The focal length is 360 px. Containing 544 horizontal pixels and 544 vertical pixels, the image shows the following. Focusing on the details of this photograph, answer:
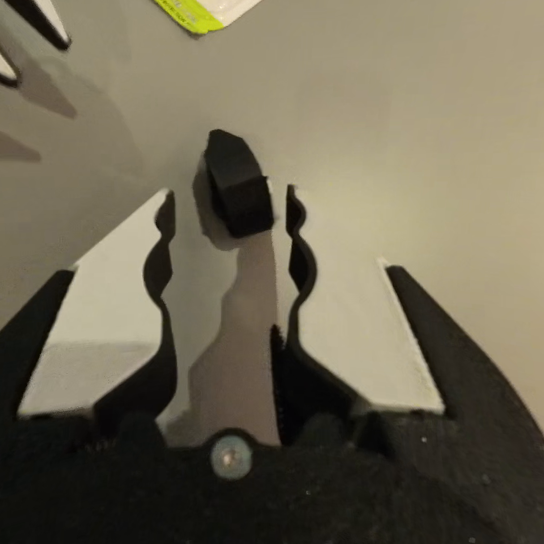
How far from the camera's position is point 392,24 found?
0.201 metres

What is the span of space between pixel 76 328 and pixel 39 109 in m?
0.165

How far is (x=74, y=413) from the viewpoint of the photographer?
6.2 centimetres

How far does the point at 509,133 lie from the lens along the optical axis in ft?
0.658

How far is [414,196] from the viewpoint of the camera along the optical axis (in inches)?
7.53

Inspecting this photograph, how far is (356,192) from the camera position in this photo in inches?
7.41

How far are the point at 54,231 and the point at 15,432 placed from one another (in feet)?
0.453

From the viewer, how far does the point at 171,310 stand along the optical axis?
172 millimetres

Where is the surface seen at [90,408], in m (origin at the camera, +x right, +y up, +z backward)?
(-0.032, -0.023, -0.062)

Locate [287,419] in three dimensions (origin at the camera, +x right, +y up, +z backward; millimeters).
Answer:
(5, -64, -173)

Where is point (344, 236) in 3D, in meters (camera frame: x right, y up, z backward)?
(0.020, 0.011, -0.106)

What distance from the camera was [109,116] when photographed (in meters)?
0.177

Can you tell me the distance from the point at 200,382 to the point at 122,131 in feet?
0.437

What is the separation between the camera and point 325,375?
0.071 m

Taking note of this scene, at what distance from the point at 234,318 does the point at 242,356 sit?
0.018 m

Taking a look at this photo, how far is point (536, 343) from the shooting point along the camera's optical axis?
0.622 ft
